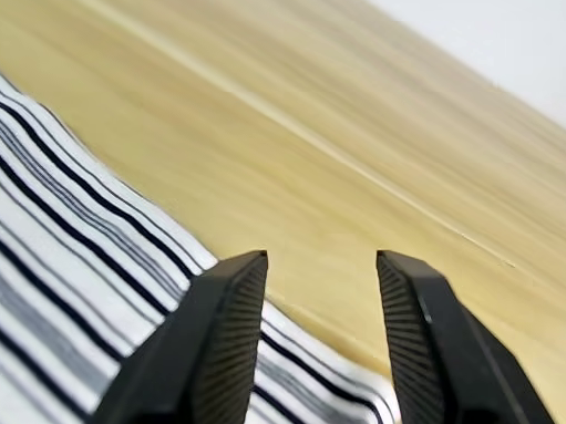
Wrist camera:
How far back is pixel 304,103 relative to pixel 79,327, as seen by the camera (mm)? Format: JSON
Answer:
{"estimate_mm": 164}
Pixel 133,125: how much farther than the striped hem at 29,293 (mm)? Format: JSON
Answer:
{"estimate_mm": 76}
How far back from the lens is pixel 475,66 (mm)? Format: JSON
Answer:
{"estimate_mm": 507}
